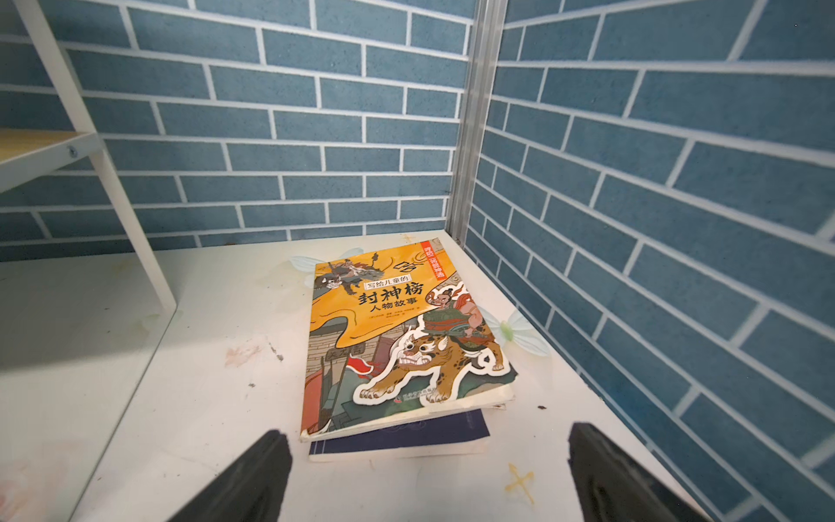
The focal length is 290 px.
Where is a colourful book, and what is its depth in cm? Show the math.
Location: (407, 359)
Endpoints: (307, 354), (483, 318)
Size in pixels = sqrt((483 - 307)**2 + (354 - 318)**2) = 180 px
Physical size ~ 17.6 cm
Distance from the camera = focal length * physical size / size in pixels = 290 * 17.6 / 180 = 28.4 cm
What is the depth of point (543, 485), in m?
0.216
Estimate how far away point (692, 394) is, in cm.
25.5
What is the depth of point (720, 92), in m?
0.217
